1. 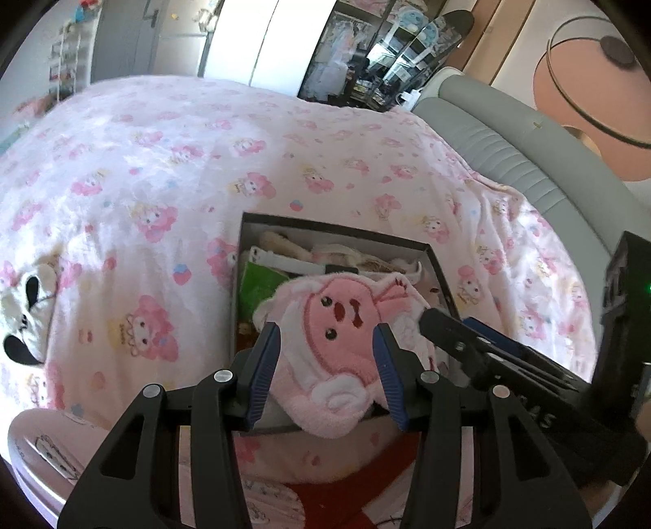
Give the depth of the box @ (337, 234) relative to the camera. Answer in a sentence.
In camera coordinates, the box @ (337, 234) has a depth of 34 centimeters.
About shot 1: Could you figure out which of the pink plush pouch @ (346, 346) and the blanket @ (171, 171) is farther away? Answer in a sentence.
For the pink plush pouch @ (346, 346) versus the blanket @ (171, 171), the deeper object is the blanket.
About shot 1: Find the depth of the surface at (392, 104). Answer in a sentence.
Seen from the camera, the surface at (392, 104) lies at a depth of 174 centimeters.
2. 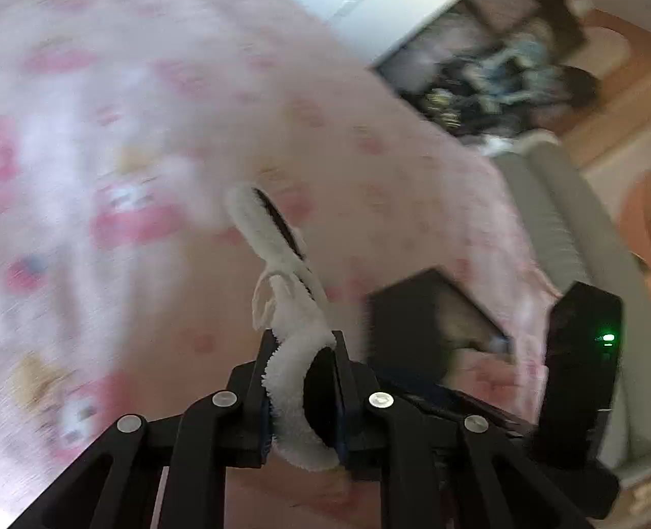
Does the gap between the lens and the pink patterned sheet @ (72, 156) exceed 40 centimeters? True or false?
False
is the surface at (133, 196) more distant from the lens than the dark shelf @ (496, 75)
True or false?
False
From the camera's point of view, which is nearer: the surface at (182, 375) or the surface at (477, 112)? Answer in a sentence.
When the surface at (182, 375) and the surface at (477, 112) are compared by distance to the camera, the closer is the surface at (182, 375).
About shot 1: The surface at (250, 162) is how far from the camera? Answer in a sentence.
The surface at (250, 162) is at a depth of 52 centimeters.
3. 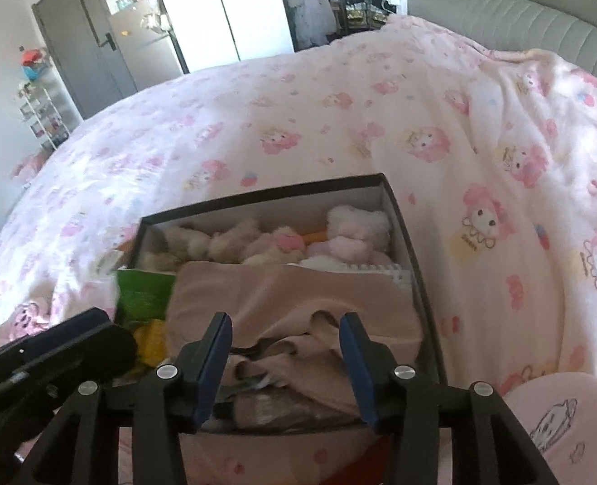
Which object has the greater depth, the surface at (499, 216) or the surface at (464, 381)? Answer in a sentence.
In terms of distance to the camera, between the surface at (499, 216) and the surface at (464, 381) the larger belongs to the surface at (499, 216).
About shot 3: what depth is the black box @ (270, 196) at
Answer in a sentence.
The range from the camera to the black box @ (270, 196) is 31 centimeters.
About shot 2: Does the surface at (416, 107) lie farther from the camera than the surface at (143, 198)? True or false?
True
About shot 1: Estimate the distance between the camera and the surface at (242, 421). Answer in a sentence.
The z-distance from the camera to the surface at (242, 421) is 6 centimeters.
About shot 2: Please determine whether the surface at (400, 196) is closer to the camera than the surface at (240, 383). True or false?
False
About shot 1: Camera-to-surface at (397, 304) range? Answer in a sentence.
From the look of it, the surface at (397, 304) is 25 centimeters from the camera.
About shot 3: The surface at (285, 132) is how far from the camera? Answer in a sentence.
The photo places the surface at (285, 132) at a depth of 55 centimeters.
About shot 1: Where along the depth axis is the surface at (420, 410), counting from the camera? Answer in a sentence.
The distance between the camera and the surface at (420, 410) comes out to 6 centimeters.
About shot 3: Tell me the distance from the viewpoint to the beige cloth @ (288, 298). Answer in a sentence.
The distance from the camera to the beige cloth @ (288, 298) is 21 centimeters.
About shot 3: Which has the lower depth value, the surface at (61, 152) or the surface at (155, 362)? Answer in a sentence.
Looking at the surface at (61, 152) and the surface at (155, 362), what sits nearer the lens is the surface at (155, 362).
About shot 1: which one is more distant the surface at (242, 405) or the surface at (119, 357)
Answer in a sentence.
In terms of distance to the camera, between the surface at (242, 405) and the surface at (119, 357) the larger belongs to the surface at (119, 357).
